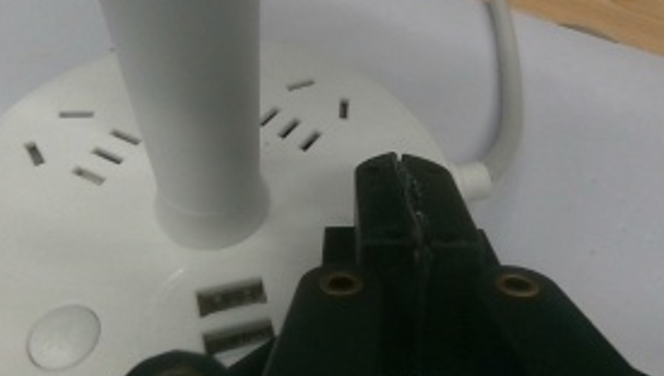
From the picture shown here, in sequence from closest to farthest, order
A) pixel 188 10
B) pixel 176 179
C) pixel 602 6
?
pixel 188 10 → pixel 176 179 → pixel 602 6

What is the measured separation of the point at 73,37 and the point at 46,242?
109 millimetres

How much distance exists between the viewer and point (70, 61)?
0.18 meters

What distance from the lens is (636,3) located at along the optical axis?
0.923 ft

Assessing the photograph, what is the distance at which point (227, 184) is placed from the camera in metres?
0.10

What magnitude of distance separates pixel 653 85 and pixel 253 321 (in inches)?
7.56

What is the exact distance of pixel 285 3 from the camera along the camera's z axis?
21.2 centimetres

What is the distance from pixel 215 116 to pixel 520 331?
0.182 feet

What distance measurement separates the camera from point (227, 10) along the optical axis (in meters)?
0.07

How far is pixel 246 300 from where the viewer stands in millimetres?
104

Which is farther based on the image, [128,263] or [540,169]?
[540,169]

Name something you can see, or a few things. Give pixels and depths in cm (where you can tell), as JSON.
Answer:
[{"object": "white cable", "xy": [504, 68]}, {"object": "round button", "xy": [63, 336], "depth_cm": 9.7}]

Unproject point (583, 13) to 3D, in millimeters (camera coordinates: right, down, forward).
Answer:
(133, -92, 269)

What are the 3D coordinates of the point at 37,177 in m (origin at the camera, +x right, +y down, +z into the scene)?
(-0.065, -0.002, 0.116)

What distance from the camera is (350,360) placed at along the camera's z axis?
58 mm

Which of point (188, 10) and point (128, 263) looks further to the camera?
point (128, 263)

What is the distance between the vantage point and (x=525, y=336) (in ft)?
0.20
